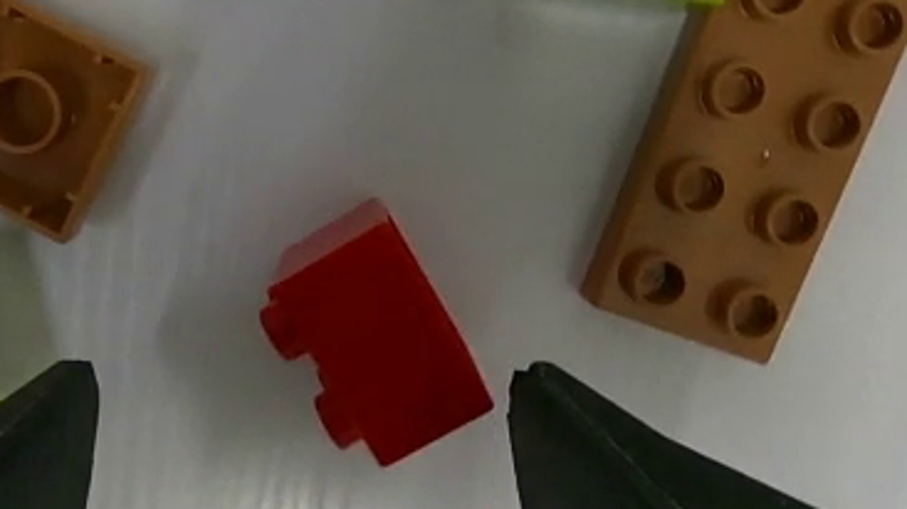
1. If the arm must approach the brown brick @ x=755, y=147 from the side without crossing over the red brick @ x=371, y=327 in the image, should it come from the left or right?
right
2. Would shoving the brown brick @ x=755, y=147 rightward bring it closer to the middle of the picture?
no
